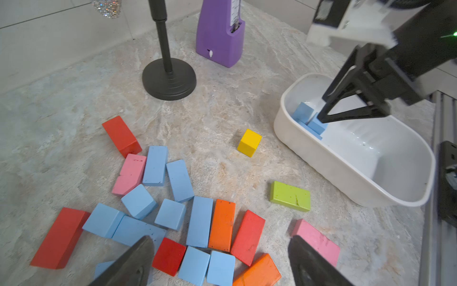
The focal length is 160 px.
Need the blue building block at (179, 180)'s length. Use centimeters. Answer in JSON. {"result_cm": 5.9}
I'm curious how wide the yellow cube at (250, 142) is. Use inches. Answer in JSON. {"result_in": 1.1}
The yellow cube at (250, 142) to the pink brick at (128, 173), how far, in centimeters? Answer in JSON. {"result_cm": 18.8}
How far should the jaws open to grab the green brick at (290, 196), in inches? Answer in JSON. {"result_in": 1.2}
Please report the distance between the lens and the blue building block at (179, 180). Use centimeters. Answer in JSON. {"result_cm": 23.3}
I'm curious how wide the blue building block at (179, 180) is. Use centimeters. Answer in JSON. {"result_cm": 2.7}
